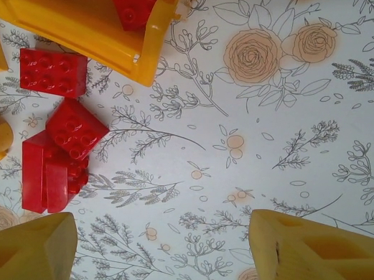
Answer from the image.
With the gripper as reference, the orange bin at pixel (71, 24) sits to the left.
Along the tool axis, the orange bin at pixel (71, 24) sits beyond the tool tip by 4 inches.
